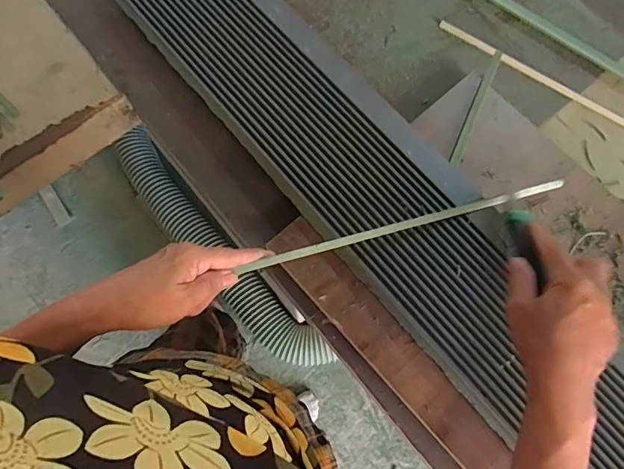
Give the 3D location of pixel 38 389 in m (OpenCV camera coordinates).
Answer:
(-0.148, 0.084, 0.255)

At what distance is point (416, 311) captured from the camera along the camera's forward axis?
1.512 ft

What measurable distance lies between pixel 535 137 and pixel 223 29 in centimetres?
37.7

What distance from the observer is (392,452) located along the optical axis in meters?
1.196

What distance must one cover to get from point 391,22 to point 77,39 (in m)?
0.388

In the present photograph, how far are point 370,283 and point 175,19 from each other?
1.266ft

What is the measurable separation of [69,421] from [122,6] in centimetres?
49.4

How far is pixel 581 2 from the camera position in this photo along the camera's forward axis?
0.580 m

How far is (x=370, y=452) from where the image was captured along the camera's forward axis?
1.199 meters

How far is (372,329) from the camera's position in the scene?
0.463 metres

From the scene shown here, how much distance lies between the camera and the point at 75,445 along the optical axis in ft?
0.765

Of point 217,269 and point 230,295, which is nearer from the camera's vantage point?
point 217,269

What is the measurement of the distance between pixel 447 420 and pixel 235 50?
1.498 ft

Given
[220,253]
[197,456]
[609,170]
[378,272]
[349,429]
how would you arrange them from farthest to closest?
[349,429] > [609,170] > [378,272] > [220,253] > [197,456]

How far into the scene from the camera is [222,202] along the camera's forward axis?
528 mm

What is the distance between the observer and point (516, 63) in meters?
0.550

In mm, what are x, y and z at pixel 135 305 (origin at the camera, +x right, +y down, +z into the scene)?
(-132, 53, 350)

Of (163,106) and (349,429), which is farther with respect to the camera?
(349,429)

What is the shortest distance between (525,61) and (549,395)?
39.7 centimetres

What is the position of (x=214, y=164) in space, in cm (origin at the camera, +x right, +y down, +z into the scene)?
(-11.1, -8.0, 53.5)

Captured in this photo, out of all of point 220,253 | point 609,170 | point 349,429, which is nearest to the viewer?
point 220,253

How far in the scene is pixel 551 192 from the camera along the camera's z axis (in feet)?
1.639
